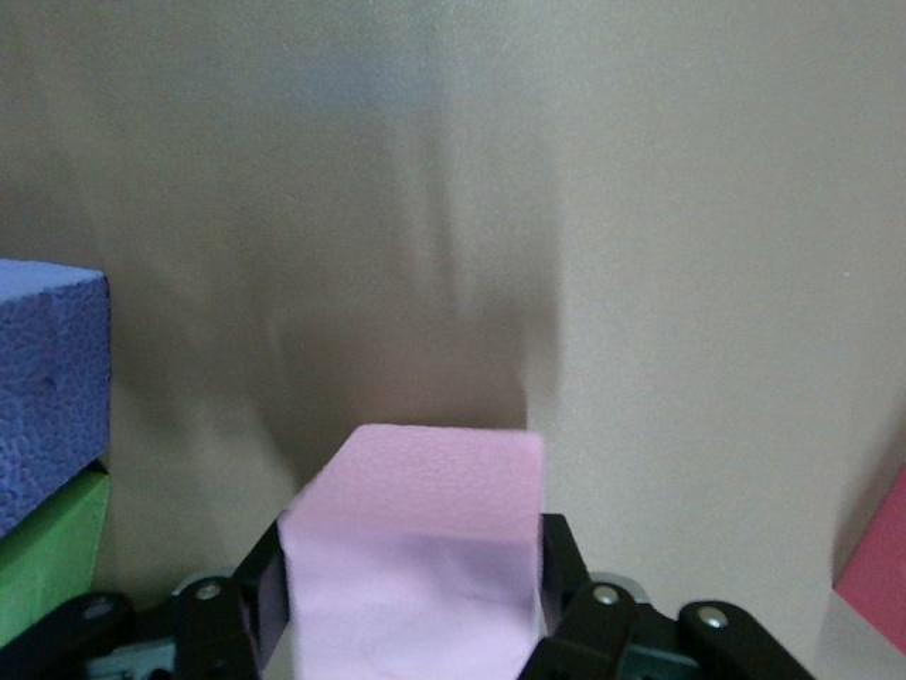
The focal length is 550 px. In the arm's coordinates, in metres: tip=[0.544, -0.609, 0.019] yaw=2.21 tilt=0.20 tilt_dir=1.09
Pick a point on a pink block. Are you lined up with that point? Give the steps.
Pink block: at (418, 546)
Spot straight below the gripper: (422, 553)
Offset right in the image ≈ -0.001 m
Offset up in the image ≈ 0.028 m
Image right, in the arm's axes = (cos(yaw), sin(yaw)) = (cos(2.21), sin(2.21)) = (-0.597, 0.803)
Image up, in the arm's axes = (-sin(yaw), cos(yaw)) = (-0.803, -0.597)
Move = offset right * image right + offset up * image up = -0.001 * (-0.597, 0.803) + 0.028 * (-0.803, -0.597) = (-0.022, -0.018) m
New position = tip + move = (0.544, -0.609) + (-0.022, -0.018) = (0.522, -0.627) m
Distance to move = sqrt((-0.022)^2 + (-0.018)^2) = 0.028 m
Lined up (within 0.02 m)? 0.028 >= 0.02, so no
